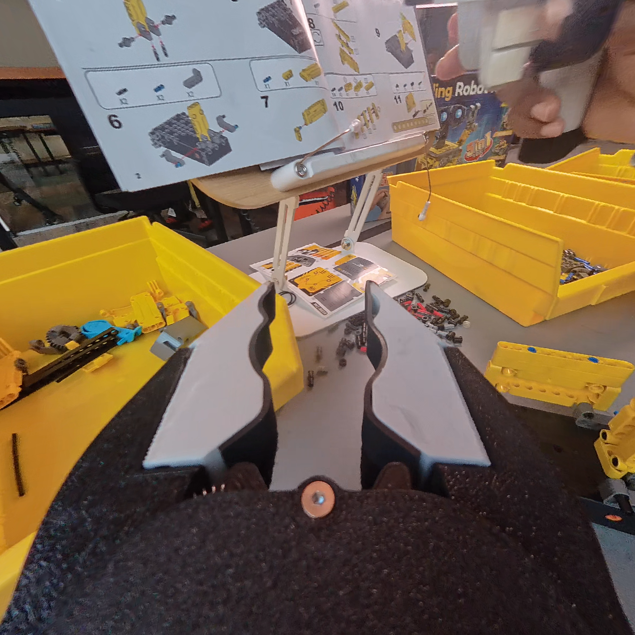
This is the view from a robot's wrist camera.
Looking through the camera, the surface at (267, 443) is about 0.073 m away.
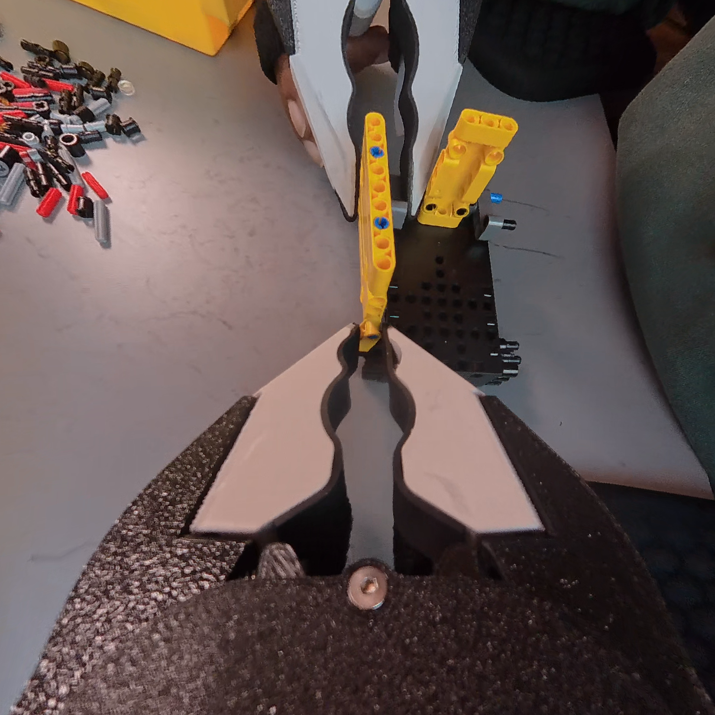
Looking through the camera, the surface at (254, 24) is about 0.173 m away.
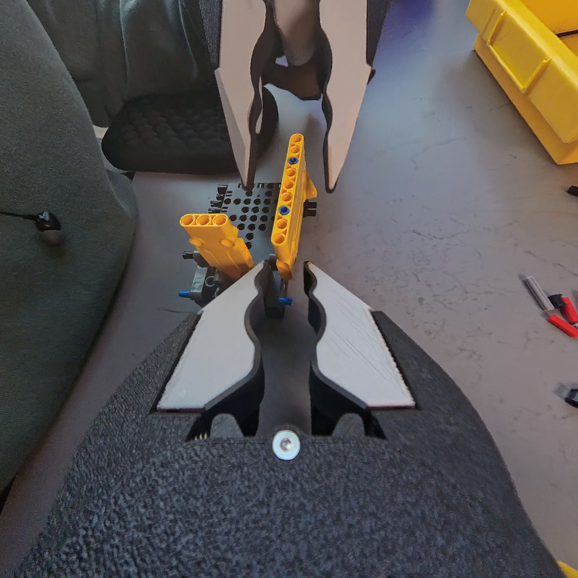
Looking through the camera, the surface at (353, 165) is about 0.223 m away.
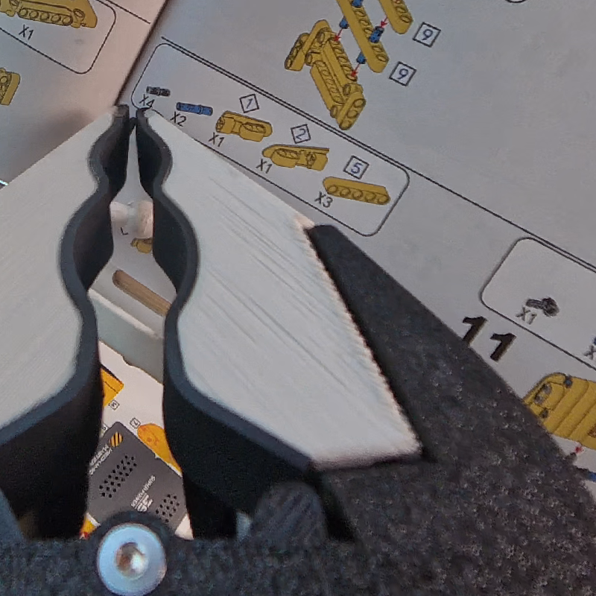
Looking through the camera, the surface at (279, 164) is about 0.150 m away.
